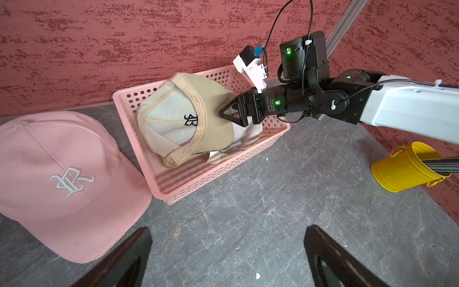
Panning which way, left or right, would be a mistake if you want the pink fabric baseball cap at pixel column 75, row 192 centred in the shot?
Right
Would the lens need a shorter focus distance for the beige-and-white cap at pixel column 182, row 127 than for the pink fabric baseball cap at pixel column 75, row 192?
No
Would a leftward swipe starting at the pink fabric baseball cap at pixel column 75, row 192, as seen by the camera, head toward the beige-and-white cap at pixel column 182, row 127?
No
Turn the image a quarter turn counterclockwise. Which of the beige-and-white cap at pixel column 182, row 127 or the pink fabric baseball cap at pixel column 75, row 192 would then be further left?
The beige-and-white cap
